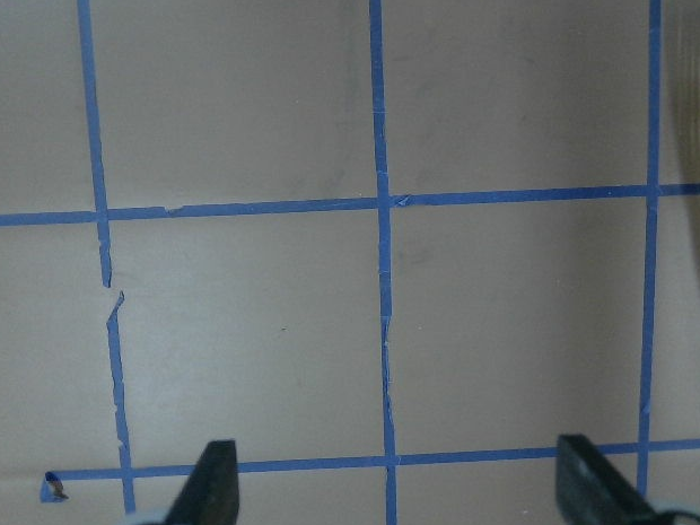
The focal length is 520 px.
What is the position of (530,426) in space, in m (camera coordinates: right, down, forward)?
(0.168, 0.153, 0.486)

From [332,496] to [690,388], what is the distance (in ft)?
1.148

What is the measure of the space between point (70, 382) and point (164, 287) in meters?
0.124

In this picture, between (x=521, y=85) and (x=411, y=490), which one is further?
(x=411, y=490)

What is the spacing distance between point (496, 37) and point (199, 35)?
0.250 m

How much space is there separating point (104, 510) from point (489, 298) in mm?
411

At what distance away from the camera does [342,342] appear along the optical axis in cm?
47.4

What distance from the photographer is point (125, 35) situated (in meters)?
0.436

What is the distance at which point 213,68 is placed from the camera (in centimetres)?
44.0

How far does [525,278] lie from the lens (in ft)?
1.529

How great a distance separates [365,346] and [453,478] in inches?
6.05

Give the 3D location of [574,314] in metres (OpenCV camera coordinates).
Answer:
(0.203, 0.047, 0.471)

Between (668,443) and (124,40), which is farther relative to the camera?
(668,443)

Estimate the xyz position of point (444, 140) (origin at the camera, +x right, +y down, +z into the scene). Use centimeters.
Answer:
(8.2, -10.6, 44.9)

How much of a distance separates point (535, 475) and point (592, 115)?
0.334 meters

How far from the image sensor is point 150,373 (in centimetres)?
47.7

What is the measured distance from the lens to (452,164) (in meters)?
0.452

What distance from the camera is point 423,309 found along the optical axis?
47.0 cm

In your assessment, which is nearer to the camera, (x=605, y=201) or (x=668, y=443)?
(x=605, y=201)

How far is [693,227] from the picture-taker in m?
0.460

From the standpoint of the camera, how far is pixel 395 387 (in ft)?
1.574
